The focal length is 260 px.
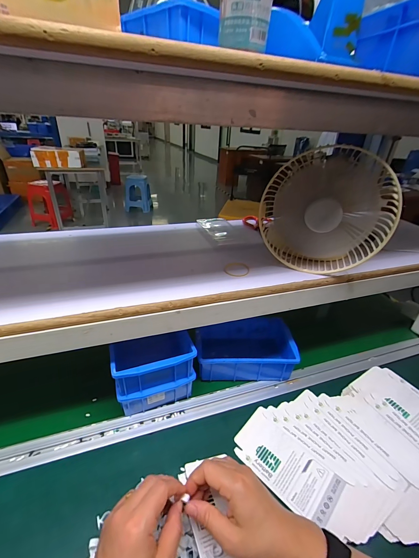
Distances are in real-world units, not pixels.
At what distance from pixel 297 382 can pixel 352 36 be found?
0.55 metres

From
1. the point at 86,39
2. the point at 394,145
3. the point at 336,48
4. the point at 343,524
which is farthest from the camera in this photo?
the point at 394,145

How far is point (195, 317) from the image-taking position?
39.0 centimetres

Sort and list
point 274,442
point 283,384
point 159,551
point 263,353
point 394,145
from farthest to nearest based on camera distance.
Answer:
1. point 394,145
2. point 263,353
3. point 283,384
4. point 274,442
5. point 159,551

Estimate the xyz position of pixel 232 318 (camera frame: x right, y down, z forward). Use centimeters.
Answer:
(3.6, 6.2, 41.3)

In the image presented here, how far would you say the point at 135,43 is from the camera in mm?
185

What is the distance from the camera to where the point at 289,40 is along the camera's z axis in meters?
0.33

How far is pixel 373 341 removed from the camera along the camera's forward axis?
81.1 cm

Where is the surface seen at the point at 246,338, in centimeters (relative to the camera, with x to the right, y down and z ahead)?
(8.6, 13.9, 61.4)

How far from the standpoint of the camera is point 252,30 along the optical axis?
24.0cm

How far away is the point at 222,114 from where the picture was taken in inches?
10.54

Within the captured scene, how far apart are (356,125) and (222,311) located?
0.974 ft

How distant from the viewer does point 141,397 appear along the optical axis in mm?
428

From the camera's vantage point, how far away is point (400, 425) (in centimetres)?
41.4

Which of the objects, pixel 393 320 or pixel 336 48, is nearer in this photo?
pixel 336 48

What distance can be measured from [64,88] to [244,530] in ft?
1.47

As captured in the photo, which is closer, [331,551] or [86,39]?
[86,39]

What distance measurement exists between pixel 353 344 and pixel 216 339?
0.55m

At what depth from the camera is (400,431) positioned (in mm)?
409

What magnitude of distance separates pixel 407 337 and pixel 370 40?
2.188 ft

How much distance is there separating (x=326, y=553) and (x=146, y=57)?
47.7 cm

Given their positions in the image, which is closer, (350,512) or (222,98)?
(222,98)

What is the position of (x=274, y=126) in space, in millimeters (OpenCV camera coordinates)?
(71, -168, 290)
